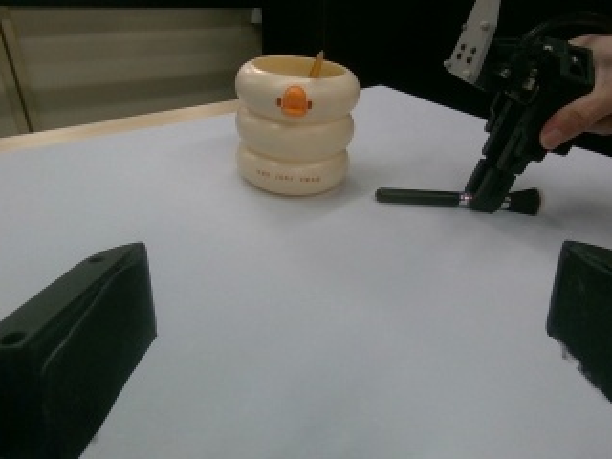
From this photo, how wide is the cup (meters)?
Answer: 0.097 m
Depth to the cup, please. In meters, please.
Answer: 0.303 m
